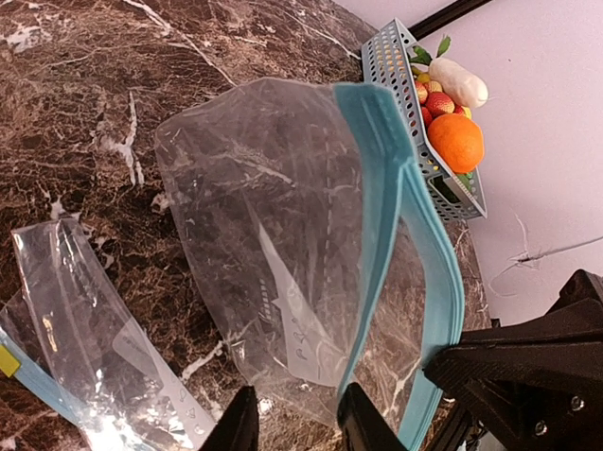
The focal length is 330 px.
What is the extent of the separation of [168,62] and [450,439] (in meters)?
0.55

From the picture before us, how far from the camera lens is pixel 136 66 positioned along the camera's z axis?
0.644 feet

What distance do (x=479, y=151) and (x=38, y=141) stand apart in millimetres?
412

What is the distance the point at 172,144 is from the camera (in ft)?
0.67

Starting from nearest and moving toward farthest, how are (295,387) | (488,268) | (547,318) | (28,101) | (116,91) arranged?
(547,318)
(28,101)
(116,91)
(295,387)
(488,268)

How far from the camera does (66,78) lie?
15.6 cm

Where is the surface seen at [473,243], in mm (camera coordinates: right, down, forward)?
(402, 41, 685)

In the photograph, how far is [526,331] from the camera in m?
0.10

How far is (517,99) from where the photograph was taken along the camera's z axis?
1.874ft

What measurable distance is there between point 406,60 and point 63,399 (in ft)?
1.55

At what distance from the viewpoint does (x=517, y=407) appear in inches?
3.92

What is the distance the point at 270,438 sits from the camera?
0.07 metres

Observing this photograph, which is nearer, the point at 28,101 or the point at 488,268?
the point at 28,101

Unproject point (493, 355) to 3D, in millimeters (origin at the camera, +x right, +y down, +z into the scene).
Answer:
(66, 44, 92)

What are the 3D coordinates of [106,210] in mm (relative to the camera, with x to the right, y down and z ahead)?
(-111, -9, 162)

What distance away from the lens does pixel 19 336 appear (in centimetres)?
10.8

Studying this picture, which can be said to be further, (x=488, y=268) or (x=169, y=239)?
(x=488, y=268)

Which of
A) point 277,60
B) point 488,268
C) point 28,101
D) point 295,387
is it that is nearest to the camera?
point 28,101

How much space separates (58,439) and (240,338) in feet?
0.42

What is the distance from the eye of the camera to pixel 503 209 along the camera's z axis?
63.1 centimetres

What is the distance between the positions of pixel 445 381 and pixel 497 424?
3.5cm

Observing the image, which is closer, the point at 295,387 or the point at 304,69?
the point at 295,387

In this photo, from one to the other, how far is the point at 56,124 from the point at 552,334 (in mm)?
264
